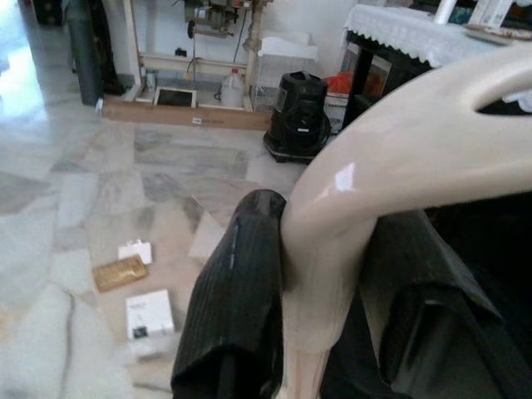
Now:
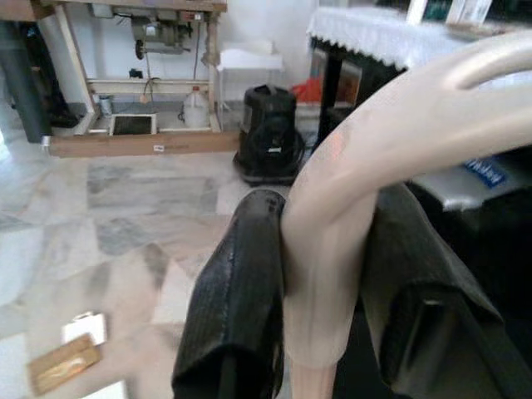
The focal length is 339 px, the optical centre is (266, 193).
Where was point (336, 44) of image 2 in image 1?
[369, 38]
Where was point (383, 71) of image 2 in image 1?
[409, 62]
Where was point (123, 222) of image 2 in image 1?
[165, 177]
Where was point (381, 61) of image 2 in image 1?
[408, 54]
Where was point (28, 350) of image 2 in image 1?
[91, 260]
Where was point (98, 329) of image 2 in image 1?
[145, 253]
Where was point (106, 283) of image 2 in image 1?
[151, 222]
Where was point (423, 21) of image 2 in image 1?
[448, 22]
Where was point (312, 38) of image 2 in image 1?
[348, 32]
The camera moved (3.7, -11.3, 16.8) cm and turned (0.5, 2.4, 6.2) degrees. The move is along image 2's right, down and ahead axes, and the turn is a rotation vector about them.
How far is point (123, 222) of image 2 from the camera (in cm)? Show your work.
In image 1: (165, 177)
Lens distortion: small
With the camera's turn undone = (165, 177) rotated by (-0.5, -2.4, -6.2) degrees = (148, 192)
Disparity in y = 192 − 222 = -30 px
Pixels from centre = 192 − 193 = -1 px
Depth = (focal length × move down − pixels from centre × move ahead) / disparity = (339 × (-11.3) − (-1) × 16.8) / (-30) = (-3830.7 − (-16.8)) / (-30) = -3813.9 / (-30) = 127.1 cm
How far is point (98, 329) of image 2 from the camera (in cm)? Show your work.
In image 1: (145, 253)
Lens distortion: small
With the camera's turn undone = (145, 253) rotated by (-0.5, -2.4, -6.2) degrees = (136, 271)
Disparity in y = 271 − 329 = -58 px
Pixels from centre = 271 − 193 = 78 px
Depth = (focal length × move down − pixels from centre × move ahead) / disparity = (339 × (-11.3) − 78 × 16.8) / (-58) = (-3830.7 − 1310.4) / (-58) = -5141.1 / (-58) = 88.6 cm
